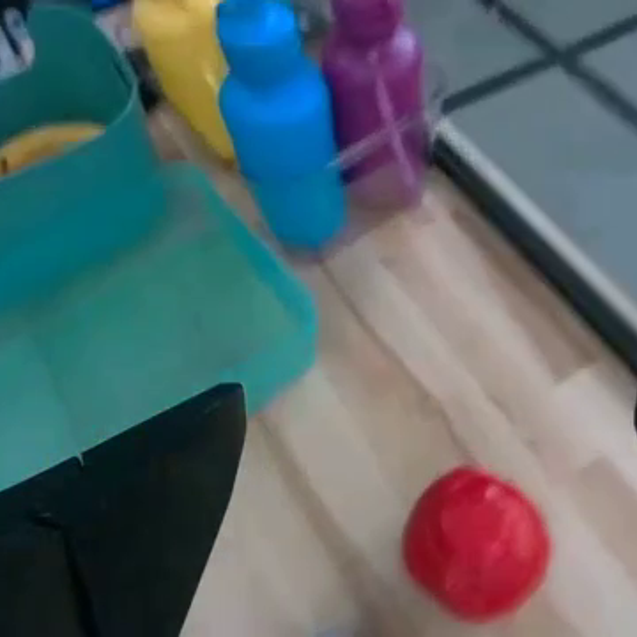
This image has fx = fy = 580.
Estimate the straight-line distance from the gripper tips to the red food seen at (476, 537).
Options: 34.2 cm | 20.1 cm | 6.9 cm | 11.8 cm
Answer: 20.1 cm
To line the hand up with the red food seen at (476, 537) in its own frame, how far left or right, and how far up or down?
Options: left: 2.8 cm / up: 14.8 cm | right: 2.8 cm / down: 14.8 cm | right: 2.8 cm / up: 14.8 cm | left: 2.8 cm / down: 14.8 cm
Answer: right: 2.8 cm / down: 14.8 cm
